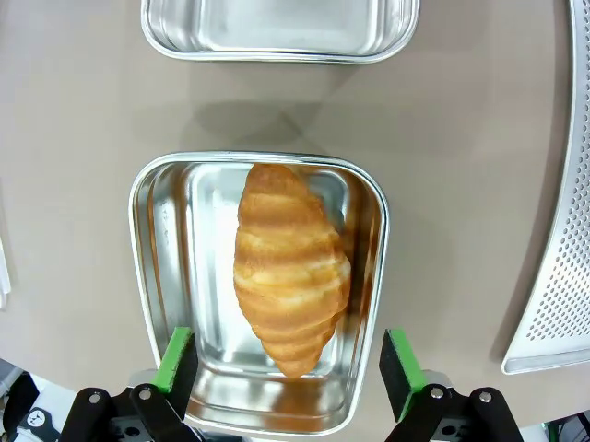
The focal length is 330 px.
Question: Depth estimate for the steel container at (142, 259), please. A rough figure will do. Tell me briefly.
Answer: Approximately 166 mm.

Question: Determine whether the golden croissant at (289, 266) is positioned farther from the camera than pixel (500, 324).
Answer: No

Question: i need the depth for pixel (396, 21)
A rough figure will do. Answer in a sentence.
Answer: That's 157 mm.

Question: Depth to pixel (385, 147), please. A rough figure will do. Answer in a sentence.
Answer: Its depth is about 189 mm.

